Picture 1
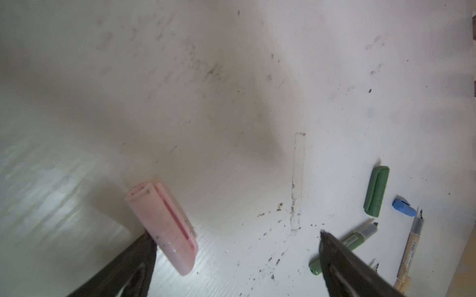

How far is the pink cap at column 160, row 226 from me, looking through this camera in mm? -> 88 millimetres
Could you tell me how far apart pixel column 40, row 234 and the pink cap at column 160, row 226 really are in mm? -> 51 millimetres
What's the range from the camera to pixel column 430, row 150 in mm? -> 276 millimetres
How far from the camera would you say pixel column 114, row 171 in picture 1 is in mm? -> 84 millimetres
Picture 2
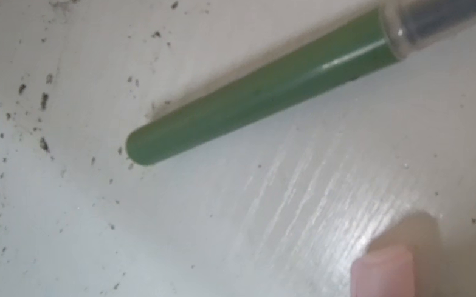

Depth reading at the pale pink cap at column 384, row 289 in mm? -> 88 millimetres
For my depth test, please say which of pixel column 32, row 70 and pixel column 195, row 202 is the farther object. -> pixel column 32, row 70
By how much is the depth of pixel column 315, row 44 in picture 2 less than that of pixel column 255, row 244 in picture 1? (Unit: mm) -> 50 millimetres
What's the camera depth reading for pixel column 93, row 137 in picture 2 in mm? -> 146 millimetres
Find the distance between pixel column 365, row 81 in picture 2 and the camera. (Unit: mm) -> 88 millimetres
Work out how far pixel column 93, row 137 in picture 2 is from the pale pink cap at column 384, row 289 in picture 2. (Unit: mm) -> 99 millimetres
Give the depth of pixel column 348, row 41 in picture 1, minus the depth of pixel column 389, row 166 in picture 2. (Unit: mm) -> 59 millimetres
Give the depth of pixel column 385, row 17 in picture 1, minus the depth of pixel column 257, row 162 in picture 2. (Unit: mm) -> 57 millimetres
